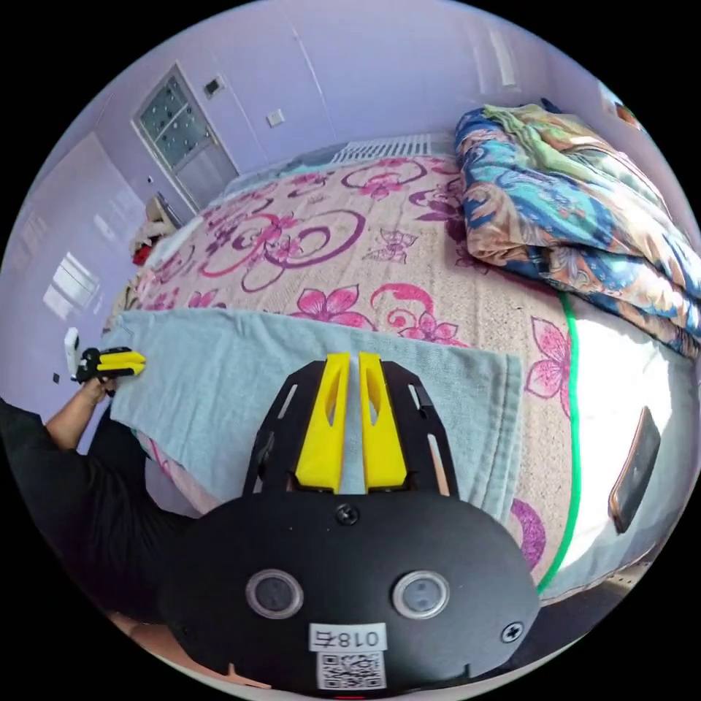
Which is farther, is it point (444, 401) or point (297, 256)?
point (297, 256)

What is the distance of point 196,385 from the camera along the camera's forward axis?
0.284m

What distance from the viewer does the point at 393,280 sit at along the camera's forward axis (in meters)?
0.283

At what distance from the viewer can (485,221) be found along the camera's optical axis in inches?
7.78

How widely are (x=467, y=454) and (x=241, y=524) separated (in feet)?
0.620

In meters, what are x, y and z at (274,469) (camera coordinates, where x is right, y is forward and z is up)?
(-0.026, 0.060, -0.038)

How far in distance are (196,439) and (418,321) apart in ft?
1.151

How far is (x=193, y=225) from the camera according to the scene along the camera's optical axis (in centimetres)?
73.2

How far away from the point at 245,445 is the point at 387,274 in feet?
0.990

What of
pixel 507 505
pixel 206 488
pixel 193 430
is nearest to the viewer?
pixel 507 505

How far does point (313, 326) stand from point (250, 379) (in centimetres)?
11.3

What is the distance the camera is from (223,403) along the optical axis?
25.3cm

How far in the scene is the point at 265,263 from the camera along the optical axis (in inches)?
15.00

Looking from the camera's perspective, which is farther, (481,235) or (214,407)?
(214,407)

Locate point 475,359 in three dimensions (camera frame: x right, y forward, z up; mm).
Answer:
(124, 187, -3)

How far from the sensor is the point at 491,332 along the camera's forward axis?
8.35 inches

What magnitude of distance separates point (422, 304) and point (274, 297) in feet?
0.785

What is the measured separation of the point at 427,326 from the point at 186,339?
457 millimetres

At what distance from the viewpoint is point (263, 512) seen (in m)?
0.043

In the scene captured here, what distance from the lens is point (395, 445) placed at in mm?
69

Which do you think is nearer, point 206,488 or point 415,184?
point 206,488

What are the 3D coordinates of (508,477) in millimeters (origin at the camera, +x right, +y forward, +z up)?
(148, 142, -115)

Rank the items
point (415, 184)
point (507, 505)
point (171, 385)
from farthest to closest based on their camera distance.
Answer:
1. point (415, 184)
2. point (171, 385)
3. point (507, 505)
